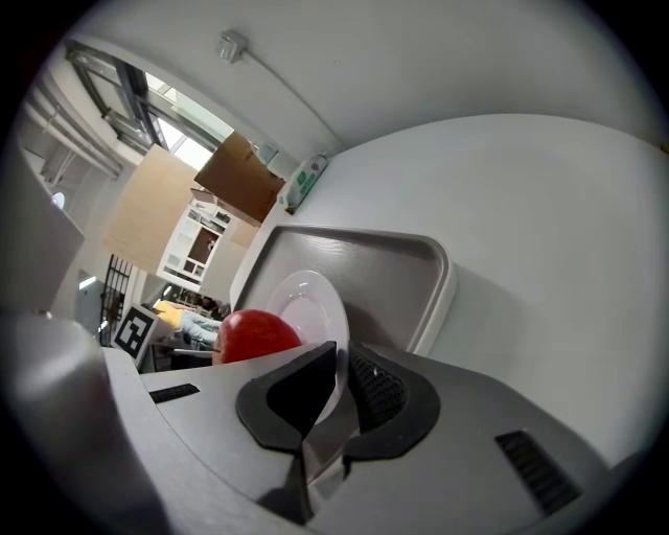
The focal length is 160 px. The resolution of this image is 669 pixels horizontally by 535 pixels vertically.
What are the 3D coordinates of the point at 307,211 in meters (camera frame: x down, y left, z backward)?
(-0.131, 0.079, -0.356)

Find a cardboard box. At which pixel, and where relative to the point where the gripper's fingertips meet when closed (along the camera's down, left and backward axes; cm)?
(238, 177), offset (-50.8, 51.2, -54.6)

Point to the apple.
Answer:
(256, 332)

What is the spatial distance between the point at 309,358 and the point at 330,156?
0.68 m

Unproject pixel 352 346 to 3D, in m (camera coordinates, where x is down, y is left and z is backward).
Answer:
(0.052, -0.007, -0.097)

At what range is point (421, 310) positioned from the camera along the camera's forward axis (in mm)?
110

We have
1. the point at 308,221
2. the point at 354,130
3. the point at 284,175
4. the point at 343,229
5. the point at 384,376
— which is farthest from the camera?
the point at 284,175

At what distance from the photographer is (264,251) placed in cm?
36.3

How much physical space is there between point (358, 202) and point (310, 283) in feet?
0.53

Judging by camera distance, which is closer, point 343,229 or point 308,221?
point 343,229

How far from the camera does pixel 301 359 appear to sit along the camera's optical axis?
3.11 inches

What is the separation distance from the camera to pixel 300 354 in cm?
8.6

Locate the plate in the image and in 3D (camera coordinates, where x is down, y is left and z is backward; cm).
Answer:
(303, 299), at (3.2, 3.8, -15.3)

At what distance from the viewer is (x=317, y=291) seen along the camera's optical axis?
141mm

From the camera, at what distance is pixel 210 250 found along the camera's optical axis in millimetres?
2729

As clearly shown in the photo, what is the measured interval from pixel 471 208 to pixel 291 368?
19.0 cm

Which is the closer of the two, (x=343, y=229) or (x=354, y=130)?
(x=343, y=229)

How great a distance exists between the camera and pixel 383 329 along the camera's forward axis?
0.412ft

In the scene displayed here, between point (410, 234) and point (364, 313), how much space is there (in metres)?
0.08

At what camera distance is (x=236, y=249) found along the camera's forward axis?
54.51 inches
